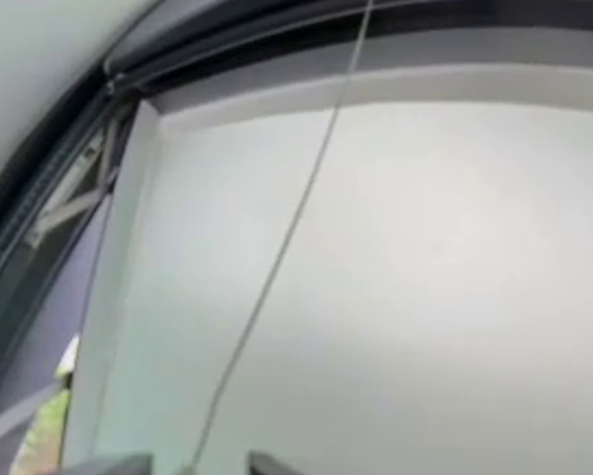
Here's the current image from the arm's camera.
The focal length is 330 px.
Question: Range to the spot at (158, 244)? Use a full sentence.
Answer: From the lens, the spot at (158, 244) is about 46.3 centimetres away.

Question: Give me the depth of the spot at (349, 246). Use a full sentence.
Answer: Looking through the camera, the spot at (349, 246) is about 34.8 centimetres away.

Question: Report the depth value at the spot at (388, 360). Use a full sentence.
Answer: The spot at (388, 360) lies at roughly 30.0 centimetres from the camera.

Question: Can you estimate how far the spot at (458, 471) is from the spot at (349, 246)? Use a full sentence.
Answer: The segment joining the spot at (349, 246) and the spot at (458, 471) has a length of 23.2 centimetres.

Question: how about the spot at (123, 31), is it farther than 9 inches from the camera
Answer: yes

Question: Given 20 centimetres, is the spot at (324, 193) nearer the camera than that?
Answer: no

